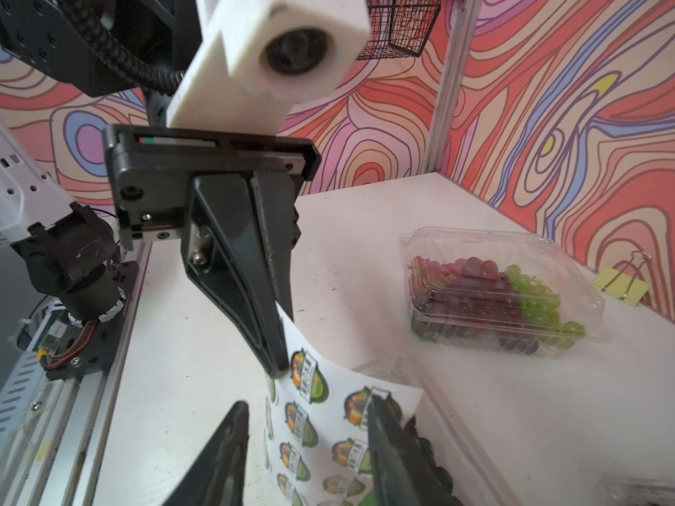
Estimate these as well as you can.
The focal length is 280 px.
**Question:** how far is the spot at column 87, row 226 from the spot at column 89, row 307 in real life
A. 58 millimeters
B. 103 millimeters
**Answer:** B.

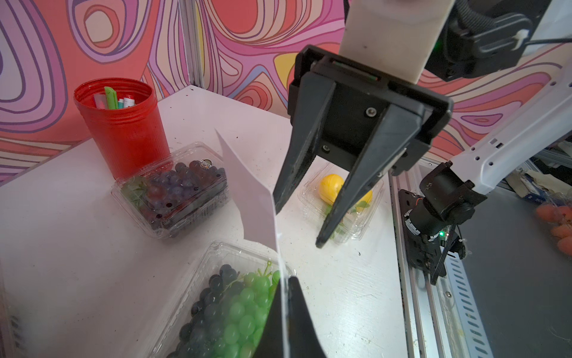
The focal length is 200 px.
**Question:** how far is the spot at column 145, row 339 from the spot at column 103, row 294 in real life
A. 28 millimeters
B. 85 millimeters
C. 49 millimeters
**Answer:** B.

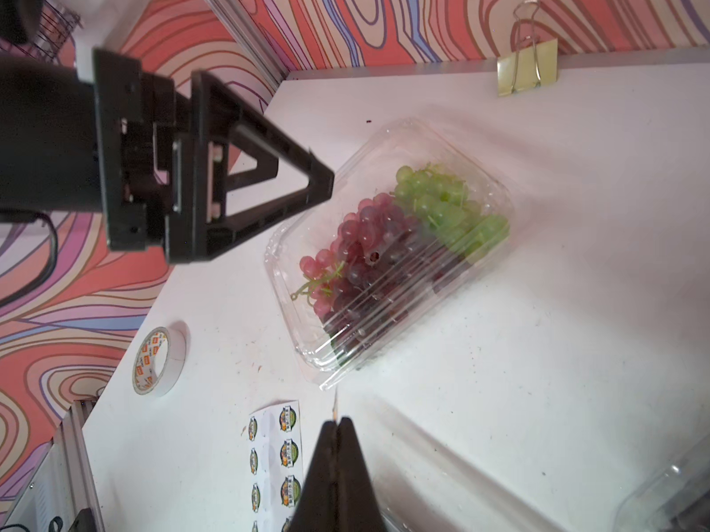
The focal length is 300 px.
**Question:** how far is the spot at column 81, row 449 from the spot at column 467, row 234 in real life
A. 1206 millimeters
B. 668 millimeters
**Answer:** B.

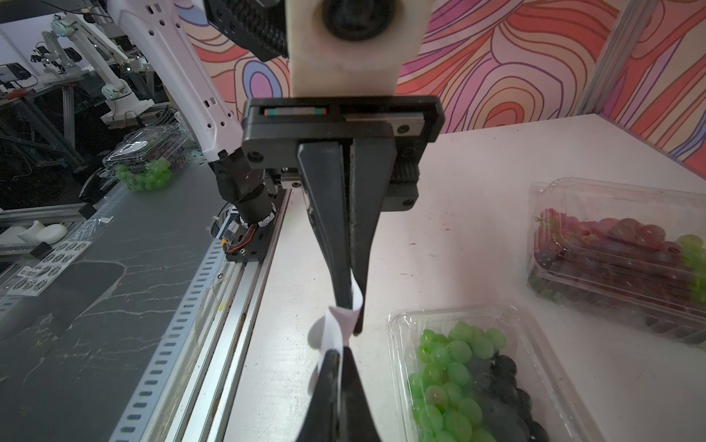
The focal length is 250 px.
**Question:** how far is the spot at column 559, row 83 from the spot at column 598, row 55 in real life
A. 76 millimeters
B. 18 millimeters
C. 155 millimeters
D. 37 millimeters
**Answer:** A.

